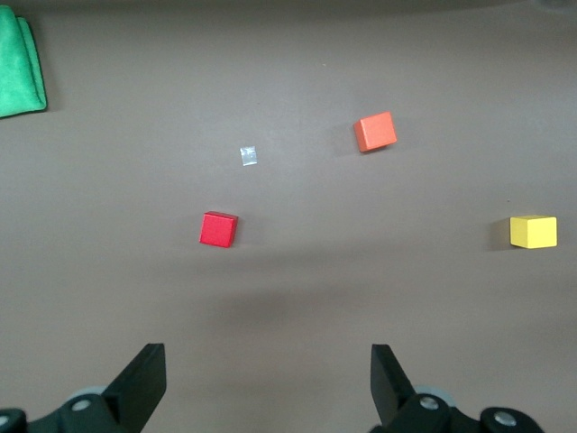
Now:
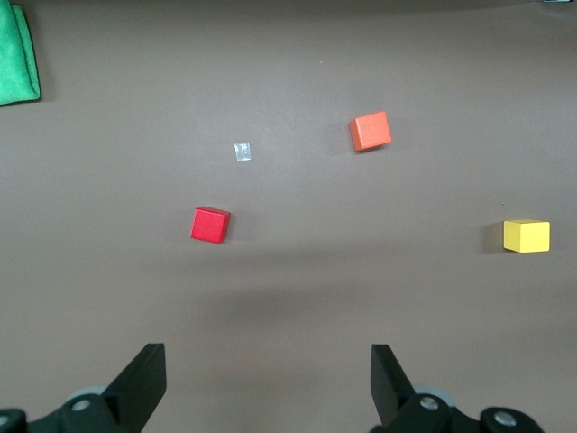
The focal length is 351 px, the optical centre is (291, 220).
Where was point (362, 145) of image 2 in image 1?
[368, 146]
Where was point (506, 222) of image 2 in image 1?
[512, 218]
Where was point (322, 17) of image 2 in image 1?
[324, 20]
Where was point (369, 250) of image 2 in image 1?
[376, 250]
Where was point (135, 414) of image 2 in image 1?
on the gripper
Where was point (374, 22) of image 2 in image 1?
[376, 23]
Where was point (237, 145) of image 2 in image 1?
[243, 149]
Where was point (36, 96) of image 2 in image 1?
[42, 106]
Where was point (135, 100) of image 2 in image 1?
[141, 107]
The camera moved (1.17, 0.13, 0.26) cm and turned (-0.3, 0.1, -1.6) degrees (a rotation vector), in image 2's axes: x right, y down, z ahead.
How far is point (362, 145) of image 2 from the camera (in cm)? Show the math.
Match in image 1: (368, 146)
Lens distortion: small
Corrected for the turn = (368, 146) rotated by (0.3, -0.1, 1.6) degrees = (370, 146)
Shift in x = 370 − 362 = 8 px, too small to triangulate
Depth by eye ≈ 54.9 cm
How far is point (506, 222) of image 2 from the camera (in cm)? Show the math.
Match in image 1: (512, 218)
Lens distortion: small
Corrected for the turn = (512, 218) rotated by (0.3, -0.1, 1.6) degrees = (511, 222)
Shift in x = 511 − 506 = 5 px, too small to triangulate
Depth by eye ≈ 61.7 cm
